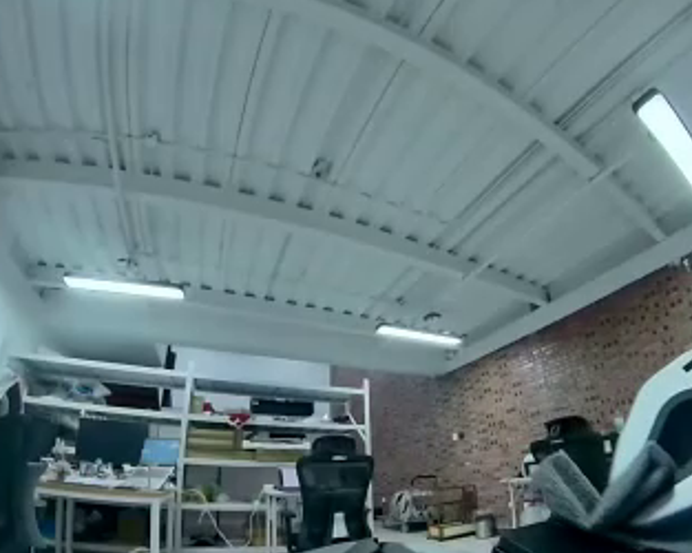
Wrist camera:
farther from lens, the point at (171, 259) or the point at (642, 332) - the point at (171, 259)
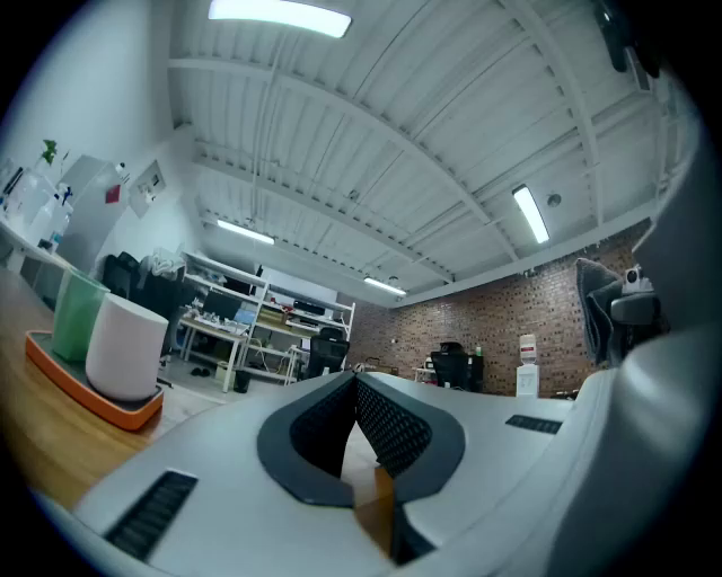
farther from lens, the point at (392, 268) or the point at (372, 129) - the point at (392, 268)
